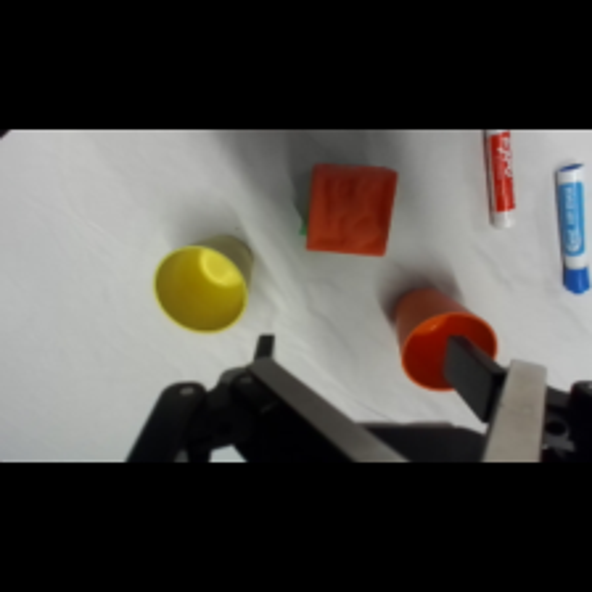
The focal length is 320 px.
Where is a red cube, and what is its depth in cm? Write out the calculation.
Location: (352, 207)
Opposite edges: (348, 251), (354, 167)
Size in the image = √((354 - 348)² + (251 - 167)²) = 84 px
Actual size ≈ 5.5 cm
Depth = focal length · actual size / size in the image = 320 · 5.5 / 84 = 21.0 cm
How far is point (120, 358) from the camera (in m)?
0.399
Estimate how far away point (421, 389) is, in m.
0.392
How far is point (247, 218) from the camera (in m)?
0.322
